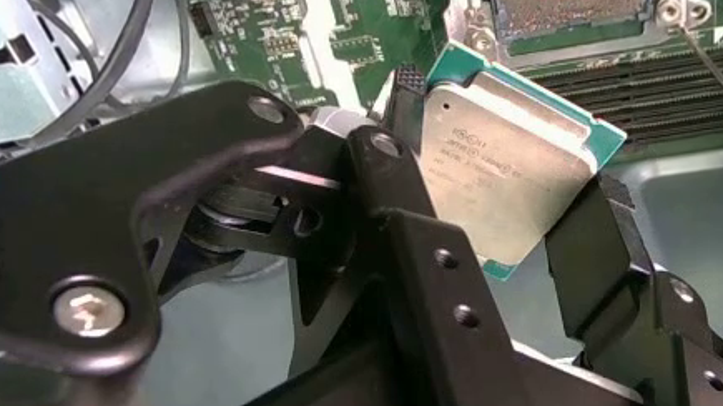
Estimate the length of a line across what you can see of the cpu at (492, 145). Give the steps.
Actual size ≈ 4.3 cm
Opposite edges: (427, 90), (565, 208)
Apparent size = √((565 - 427)² + (208 - 90)²) = 182 px
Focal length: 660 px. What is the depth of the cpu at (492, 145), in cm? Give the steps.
Distance from the camera = focal length · actual size / apparent size = 660 · 4.3 / 182 = 15.6 cm
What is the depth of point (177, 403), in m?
0.225
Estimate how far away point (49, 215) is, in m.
0.072
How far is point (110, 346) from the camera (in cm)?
6.3
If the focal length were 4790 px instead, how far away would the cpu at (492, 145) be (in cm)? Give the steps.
Distance from the camera = focal length · actual size / apparent size = 4790 · 4.3 / 182 = 113.2 cm
